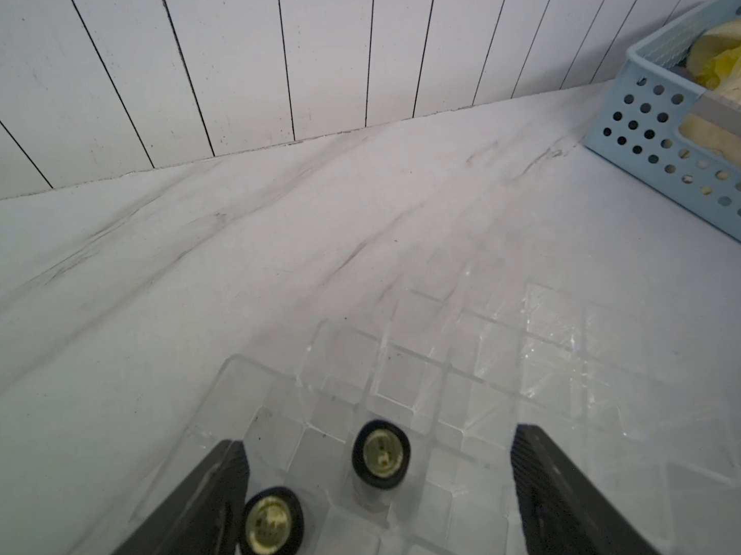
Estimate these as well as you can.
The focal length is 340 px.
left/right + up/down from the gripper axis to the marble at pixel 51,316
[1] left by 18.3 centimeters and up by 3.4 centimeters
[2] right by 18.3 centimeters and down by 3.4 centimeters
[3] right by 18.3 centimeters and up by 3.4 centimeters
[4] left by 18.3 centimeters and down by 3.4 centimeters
[4]
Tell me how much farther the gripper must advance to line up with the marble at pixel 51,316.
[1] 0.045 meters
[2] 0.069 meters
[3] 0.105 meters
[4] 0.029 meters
[3]
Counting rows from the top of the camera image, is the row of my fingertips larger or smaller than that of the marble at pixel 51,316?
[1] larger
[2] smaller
[1]
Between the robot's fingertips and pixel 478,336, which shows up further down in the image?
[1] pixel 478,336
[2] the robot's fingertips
[2]
